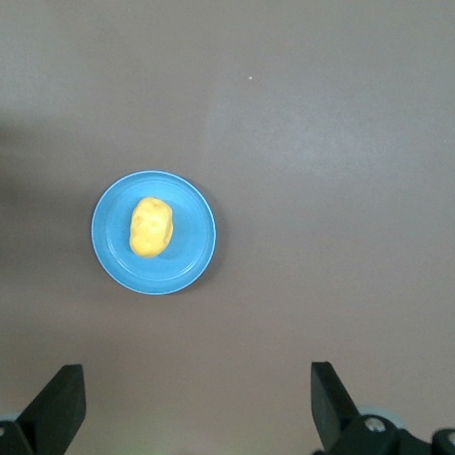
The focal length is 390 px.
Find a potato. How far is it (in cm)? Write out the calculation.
Location: (150, 227)
Endpoints: (151, 196), (151, 257)
Span in pixels = 257 - 196 = 61 px
Actual span ≈ 9.2 cm
Distance from the camera = focal length × actual span / span in pixels = 390 × 9.2 / 61 = 58.8 cm
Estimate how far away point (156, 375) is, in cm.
67.2
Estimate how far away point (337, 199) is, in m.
0.609
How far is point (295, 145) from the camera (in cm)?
59.9
